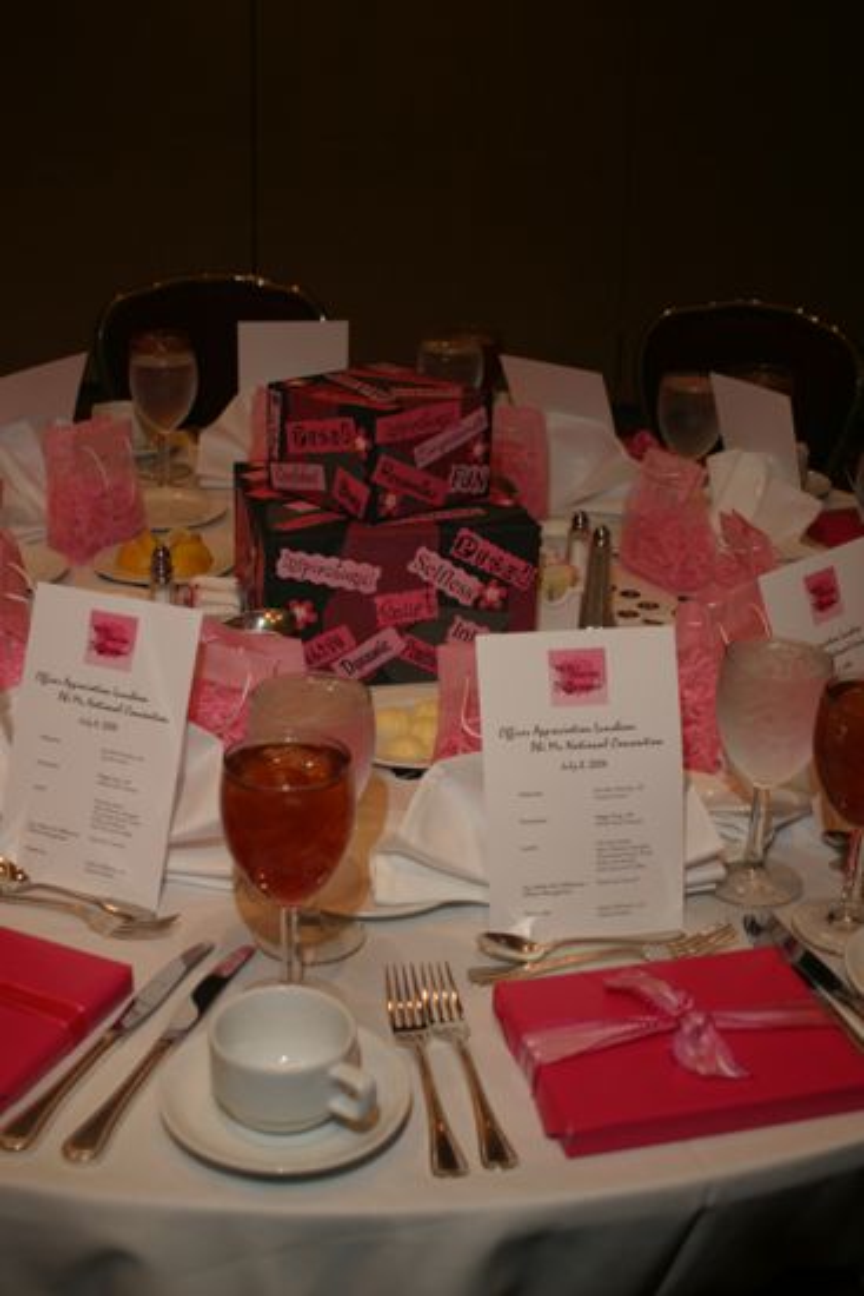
> Check the length of the menu card at column 582, row 781. [meters] A rough figure will do.
Around 0.2 m.
> Which is further off, the centerpiece box at column 384, row 578 or the dinner fork at column 615, row 953?
The centerpiece box.
> The folded white napkin at column 460, row 842 — real length (meters)? A rough figure will do.
Around 0.2 m.
> Which of the two, the drinking glass at column 359, row 738 or the centerpiece box at column 384, row 578, is bigger when measured along its longest axis?
The centerpiece box.
> Judging by the image, how wide do you think the drinking glass at column 359, row 738 is (meters)? A rough figure will do.
Around 0.1 m.
> How long would the dinner fork at column 615, row 953 be if I held it up to a ruler (meters)? A rough figure will do.
Around 0.2 m.
